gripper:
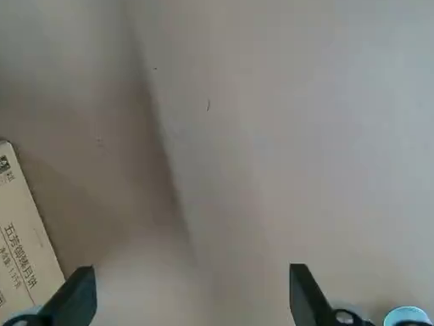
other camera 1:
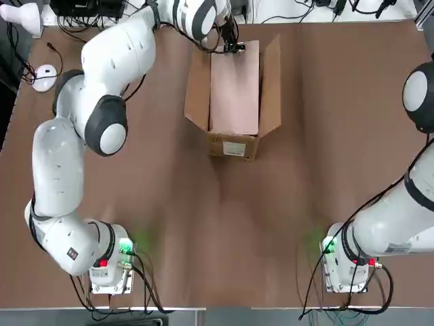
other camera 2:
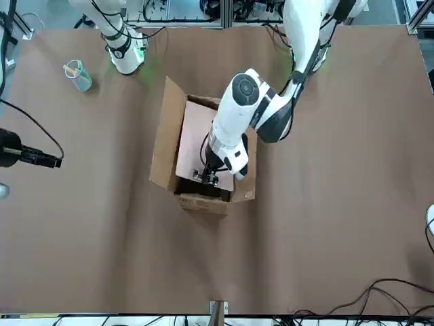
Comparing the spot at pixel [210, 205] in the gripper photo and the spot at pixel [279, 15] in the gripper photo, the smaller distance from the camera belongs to the spot at pixel [279, 15] in the gripper photo.
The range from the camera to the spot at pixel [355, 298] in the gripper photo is 63.4 centimeters.
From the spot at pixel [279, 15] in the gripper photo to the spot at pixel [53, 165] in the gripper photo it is 44.0 centimeters.
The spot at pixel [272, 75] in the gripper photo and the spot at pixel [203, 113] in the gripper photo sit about 12.0 centimeters from each other.
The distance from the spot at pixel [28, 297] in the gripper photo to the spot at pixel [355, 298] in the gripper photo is 58.6 centimeters.
